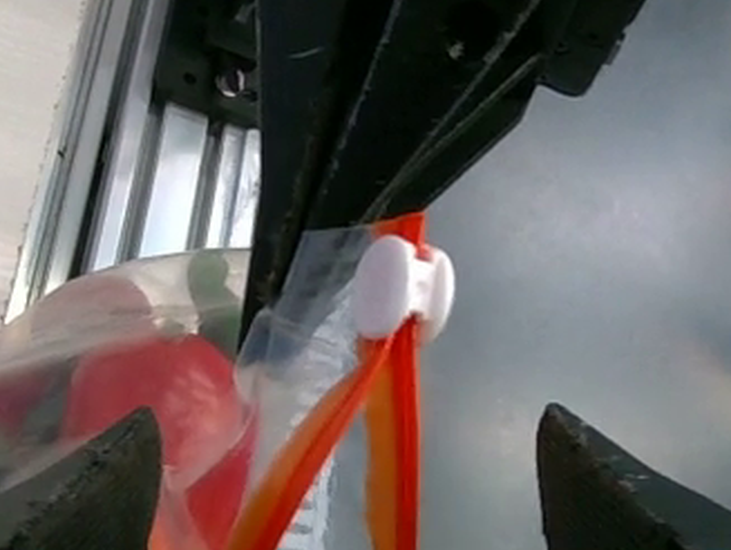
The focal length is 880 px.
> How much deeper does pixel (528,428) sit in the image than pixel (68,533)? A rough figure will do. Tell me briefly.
15 inches behind.
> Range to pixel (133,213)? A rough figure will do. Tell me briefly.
It's about 16 inches away.
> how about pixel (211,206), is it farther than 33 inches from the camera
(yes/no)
No.
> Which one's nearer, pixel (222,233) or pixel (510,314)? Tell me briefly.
Pixel (222,233), it seems.
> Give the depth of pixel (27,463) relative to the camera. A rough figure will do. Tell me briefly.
About 8 inches.
